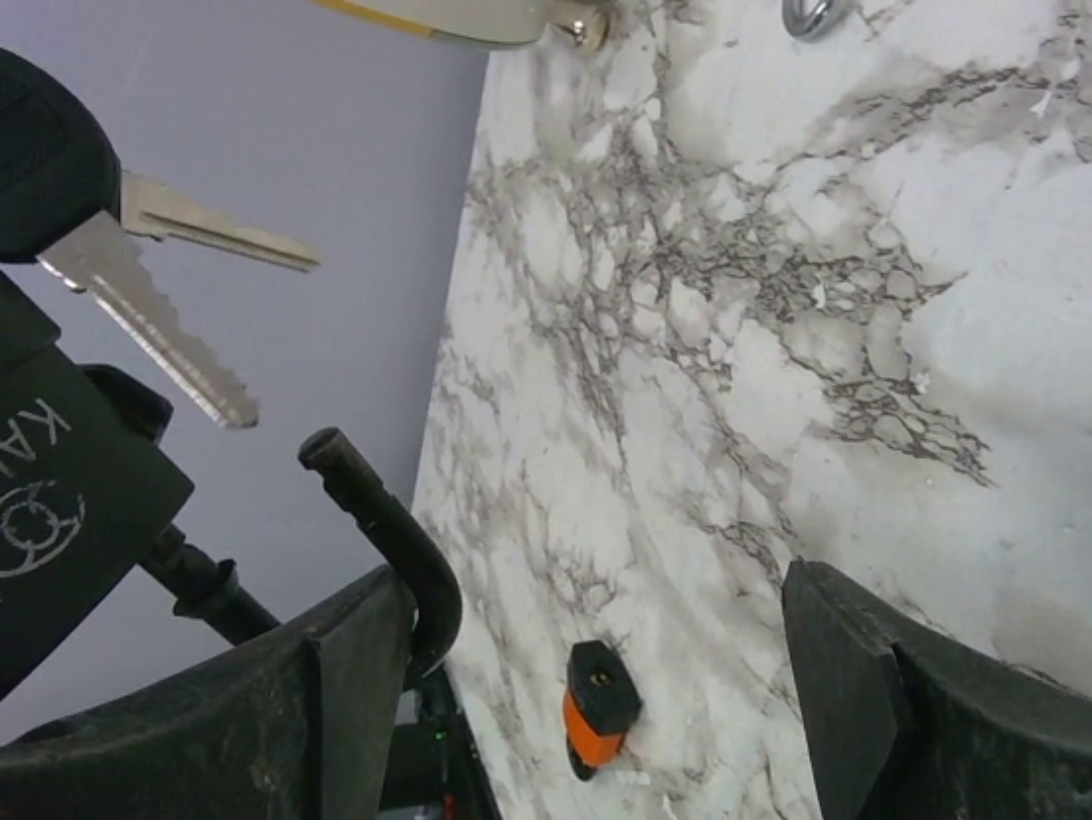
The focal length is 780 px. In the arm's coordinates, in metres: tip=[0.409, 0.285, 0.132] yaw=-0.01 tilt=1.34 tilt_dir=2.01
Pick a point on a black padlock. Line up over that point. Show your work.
Black padlock: pixel (89, 489)
Where the gripper would land: (983, 582)
Offset right in the picture ≈ -0.012 m
Offset up in the picture ≈ 0.012 m
Picture right, in the arm's axes = (cos(yaw), sin(yaw)) = (cos(-0.01), sin(-0.01)) = (1.000, -0.010)
Picture up, in the arm's axes = (-sin(yaw), cos(yaw)) = (0.010, 1.000)
Move = offset right × picture right + offset up × picture up = -0.012 × (1.000, -0.010) + 0.012 × (0.010, 1.000) = (-0.012, 0.012) m
New position = tip + move = (0.409, 0.285) + (-0.012, 0.012) = (0.397, 0.297) m
Distance to move = √((-0.012)² + 0.012²) = 0.017 m
Lined up already (within 0.02 m)? 0.017 < 0.02, so yes
